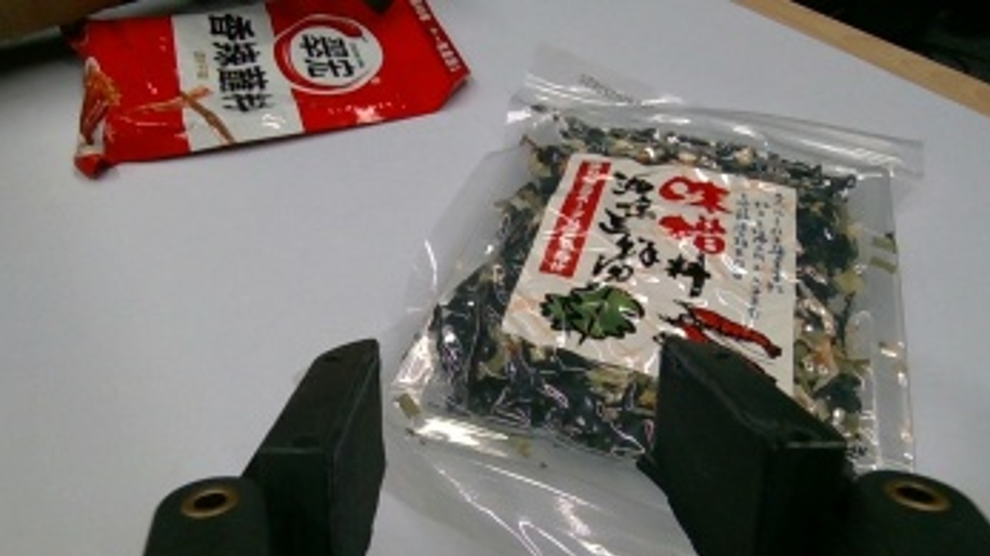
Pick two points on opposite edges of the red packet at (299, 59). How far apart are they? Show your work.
True span ~ 20.5 cm
Edges: (84, 100), (443, 33)
Span in the image = sqrt((443 - 84)**2 + (100 - 33)**2) = 365 px
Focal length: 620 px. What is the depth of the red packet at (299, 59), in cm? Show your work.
Distance from the camera = focal length * true span / span in the image = 620 * 20.5 / 365 = 34.8 cm
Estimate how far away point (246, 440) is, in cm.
21.3
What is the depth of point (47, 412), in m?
0.22
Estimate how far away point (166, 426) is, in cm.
21.8
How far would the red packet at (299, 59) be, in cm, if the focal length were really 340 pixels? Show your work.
Distance from the camera = focal length * true span / span in the image = 340 * 20.5 / 365 = 19.1 cm
